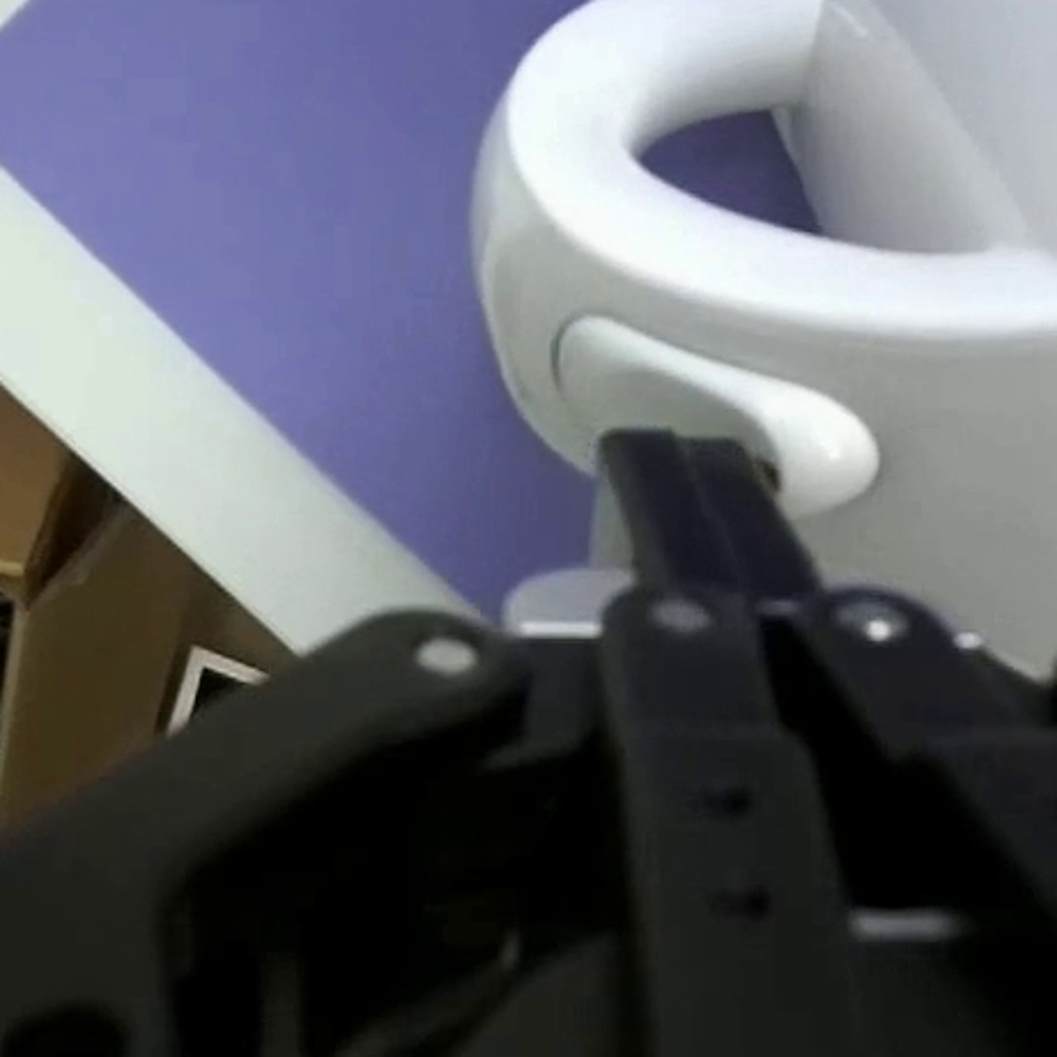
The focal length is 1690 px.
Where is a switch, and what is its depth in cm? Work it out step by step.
Position in the image: (734, 403)
Opposite edges: (553, 367), (874, 479)
Span in pixels = sqrt((874 - 553)^2 + (479 - 367)^2) = 340 px
Physical span: about 3.8 cm
Distance from the camera = focal length * physical span / span in pixels = 1690 * 3.8 / 340 = 18.9 cm
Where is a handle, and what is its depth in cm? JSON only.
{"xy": [557, 139], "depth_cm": 21.3}
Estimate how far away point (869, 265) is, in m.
0.182
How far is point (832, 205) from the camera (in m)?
0.264
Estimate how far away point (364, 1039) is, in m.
0.115
